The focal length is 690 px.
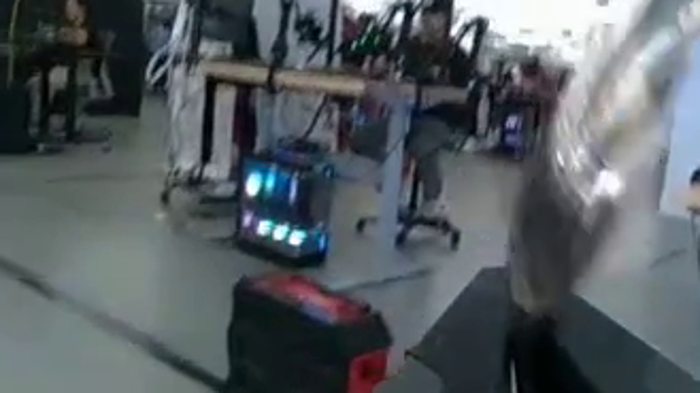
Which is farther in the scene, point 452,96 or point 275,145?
point 275,145

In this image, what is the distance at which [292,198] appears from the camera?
11.405ft

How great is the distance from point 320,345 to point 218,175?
8.861 feet

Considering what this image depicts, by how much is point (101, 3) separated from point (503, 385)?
5583mm

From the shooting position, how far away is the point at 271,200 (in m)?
3.540

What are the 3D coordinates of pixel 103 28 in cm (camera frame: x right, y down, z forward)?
(-173.3, -120.7, 521.3)

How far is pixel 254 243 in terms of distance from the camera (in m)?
3.595

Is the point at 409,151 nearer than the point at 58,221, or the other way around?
the point at 409,151

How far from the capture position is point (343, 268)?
3388 millimetres

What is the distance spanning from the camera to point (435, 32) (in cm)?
325.1

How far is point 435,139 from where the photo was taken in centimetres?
333.5

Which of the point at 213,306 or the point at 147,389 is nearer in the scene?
the point at 147,389

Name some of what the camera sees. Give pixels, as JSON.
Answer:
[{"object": "spoon", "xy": [626, 79]}]

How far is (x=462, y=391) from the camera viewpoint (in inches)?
2.58

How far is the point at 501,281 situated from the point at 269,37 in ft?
12.492

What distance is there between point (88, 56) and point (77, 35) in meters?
0.158

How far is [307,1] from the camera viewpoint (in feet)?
12.499

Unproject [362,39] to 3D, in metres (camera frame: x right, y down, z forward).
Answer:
(0.075, -0.792, 3.483)
